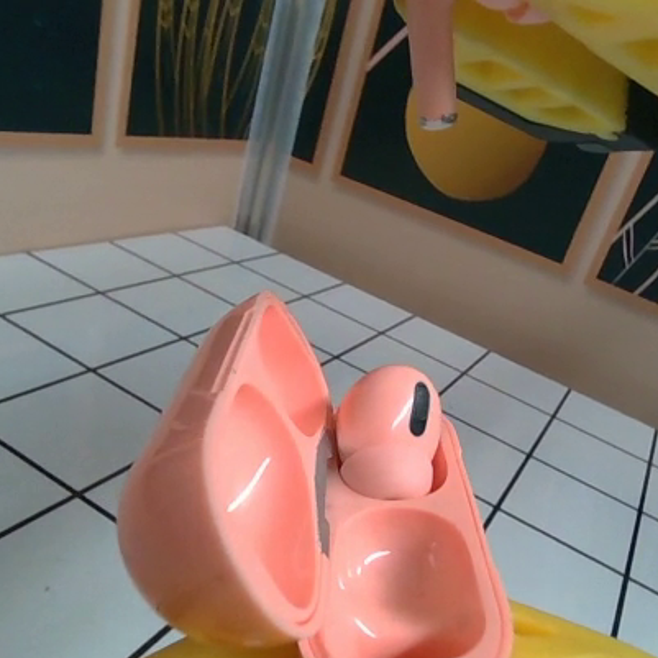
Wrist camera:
Set the gripper width for the pink earbud near (389, 417): how wide is it? (Unit: centimeters) Reply in plain English.
Best guess: 1.4 cm.
Please tell me the depth of the salmon-pink charging case near (401, 619) as seen from the camera. (Unit: centimeters) Reply in plain English.
7.2 cm.
Please estimate how far the lid near (219, 516) lies from the pink earbud near (389, 417). (Unit: centimeters) Reply in plain English.
About 3.5 cm.
Depth-wise, the lid near (219, 516) or the pink earbud near (389, 417): which comes first? Reply in plain English.
That would be the lid.
